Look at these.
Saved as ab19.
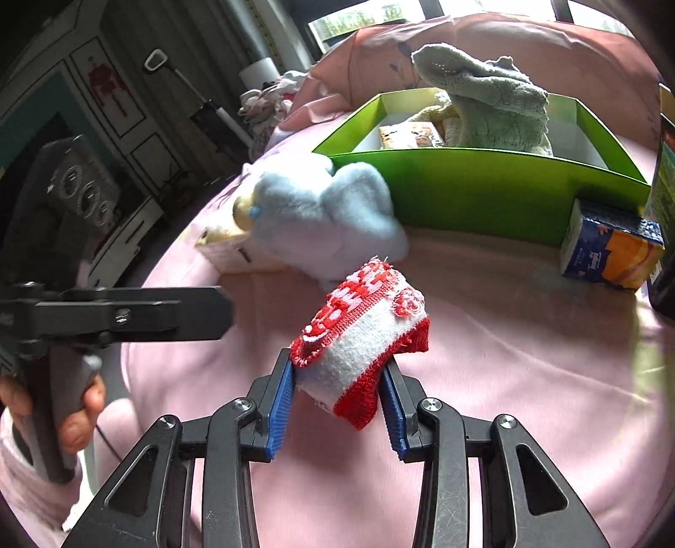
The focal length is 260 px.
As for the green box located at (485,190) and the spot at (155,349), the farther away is the spot at (155,349).
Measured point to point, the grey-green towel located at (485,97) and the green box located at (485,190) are 3.2 inches apart.
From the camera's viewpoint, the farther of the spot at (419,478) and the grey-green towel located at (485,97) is the grey-green towel located at (485,97).
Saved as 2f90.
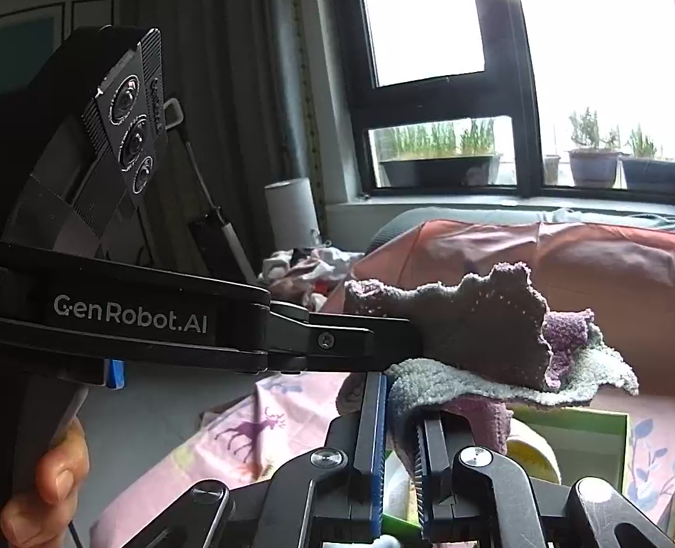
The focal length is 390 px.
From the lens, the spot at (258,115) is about 55.1 inches away.
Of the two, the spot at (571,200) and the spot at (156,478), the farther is the spot at (571,200).
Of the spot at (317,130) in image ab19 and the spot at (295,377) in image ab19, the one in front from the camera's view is the spot at (295,377) in image ab19.
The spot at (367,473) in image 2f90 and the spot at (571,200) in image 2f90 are 48.9 inches apart.
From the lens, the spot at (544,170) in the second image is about 42.7 inches away.
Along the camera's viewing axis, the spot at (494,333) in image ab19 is 4.9 inches out.
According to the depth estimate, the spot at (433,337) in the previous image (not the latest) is 5.5 inches from the camera.
